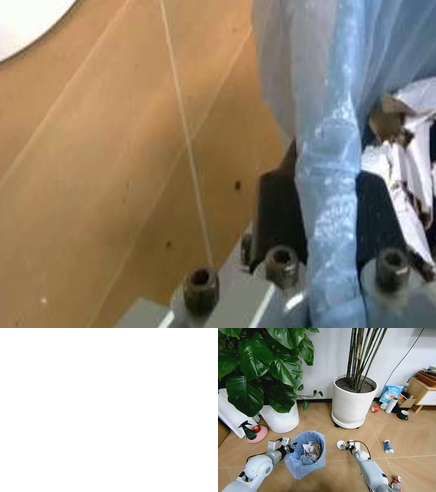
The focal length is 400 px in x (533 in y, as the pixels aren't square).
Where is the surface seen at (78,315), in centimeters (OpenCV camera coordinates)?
(-12.8, 10.6, 39.7)

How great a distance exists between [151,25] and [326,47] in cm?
43.1

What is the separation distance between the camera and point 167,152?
0.444 meters

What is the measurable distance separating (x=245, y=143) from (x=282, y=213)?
32.9cm

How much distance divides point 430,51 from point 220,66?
31.4 centimetres

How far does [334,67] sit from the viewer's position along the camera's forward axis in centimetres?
9.0

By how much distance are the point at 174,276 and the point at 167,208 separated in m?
0.054

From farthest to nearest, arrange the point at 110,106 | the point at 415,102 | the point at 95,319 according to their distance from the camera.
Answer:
the point at 110,106 > the point at 95,319 > the point at 415,102

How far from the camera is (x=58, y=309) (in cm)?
39.9

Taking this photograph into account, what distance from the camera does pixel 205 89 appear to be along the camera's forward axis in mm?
466

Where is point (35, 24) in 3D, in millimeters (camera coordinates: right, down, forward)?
(-198, -115, 474)

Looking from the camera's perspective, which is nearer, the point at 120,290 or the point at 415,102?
the point at 415,102

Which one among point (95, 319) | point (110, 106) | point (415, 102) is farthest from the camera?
point (110, 106)

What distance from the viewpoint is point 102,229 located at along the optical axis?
0.421 metres

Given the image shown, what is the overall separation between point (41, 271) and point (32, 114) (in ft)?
0.432

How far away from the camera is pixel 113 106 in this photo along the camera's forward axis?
46.4cm

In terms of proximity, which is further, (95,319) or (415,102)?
(95,319)

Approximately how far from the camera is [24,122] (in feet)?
1.515

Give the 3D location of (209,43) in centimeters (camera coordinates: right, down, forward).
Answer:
(-0.8, -10.9, 48.6)

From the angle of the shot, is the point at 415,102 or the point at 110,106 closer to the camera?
the point at 415,102

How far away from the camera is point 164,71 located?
47.6 centimetres

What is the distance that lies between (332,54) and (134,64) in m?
0.414

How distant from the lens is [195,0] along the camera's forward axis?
50.6 cm
